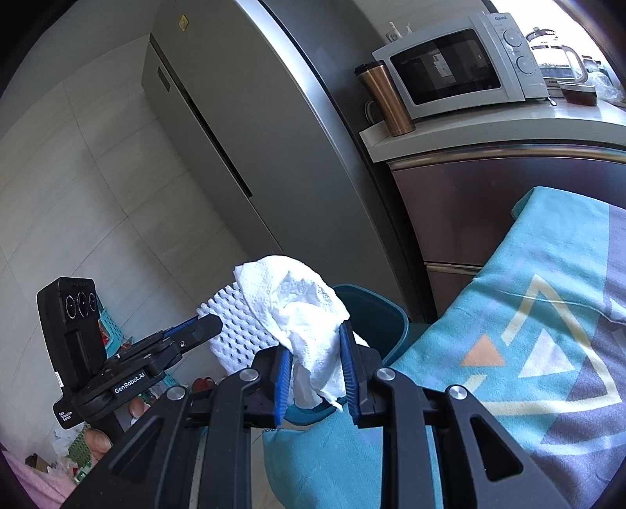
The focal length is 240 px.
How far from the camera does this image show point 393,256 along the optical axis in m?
0.66

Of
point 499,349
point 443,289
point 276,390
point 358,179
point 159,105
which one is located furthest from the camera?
point 159,105

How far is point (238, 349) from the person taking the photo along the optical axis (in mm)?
199

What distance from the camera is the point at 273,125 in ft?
1.77

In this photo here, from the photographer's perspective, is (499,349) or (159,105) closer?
(499,349)

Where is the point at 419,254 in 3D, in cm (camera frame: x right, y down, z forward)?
(33.6, -5.4, 72.0)

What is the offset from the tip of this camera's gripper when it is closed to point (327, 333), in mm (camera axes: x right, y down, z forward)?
(5, -7, -18)

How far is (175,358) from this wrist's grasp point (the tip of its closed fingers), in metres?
0.11

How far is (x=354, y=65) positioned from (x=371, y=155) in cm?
32.0

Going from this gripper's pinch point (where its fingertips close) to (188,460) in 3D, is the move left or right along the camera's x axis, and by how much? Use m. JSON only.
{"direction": "left", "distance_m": 0.040}

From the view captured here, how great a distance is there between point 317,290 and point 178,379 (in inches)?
56.59

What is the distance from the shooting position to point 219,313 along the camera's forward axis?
0.20 m

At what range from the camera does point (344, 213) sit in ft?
2.05

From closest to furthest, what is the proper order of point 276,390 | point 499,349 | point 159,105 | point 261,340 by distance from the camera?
point 276,390 → point 499,349 → point 261,340 → point 159,105

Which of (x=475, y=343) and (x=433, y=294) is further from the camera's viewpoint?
(x=433, y=294)

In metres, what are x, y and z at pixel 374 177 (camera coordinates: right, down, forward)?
(0.155, -0.243, 0.577)

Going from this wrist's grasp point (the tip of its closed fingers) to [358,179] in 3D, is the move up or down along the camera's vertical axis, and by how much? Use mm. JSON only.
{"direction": "up", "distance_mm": 258}

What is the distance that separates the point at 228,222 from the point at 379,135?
36.46 inches

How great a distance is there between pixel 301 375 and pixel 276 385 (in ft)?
0.12

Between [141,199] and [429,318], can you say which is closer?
[429,318]

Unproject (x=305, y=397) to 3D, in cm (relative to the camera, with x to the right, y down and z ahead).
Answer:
(-0.5, 7.2, 12.5)

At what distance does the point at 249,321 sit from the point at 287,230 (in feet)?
2.28

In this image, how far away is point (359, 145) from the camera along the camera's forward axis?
0.53 meters

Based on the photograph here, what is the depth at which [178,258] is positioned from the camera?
109.0cm

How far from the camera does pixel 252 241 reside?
3.841 ft

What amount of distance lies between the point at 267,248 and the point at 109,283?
0.84m

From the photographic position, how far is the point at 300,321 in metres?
0.11
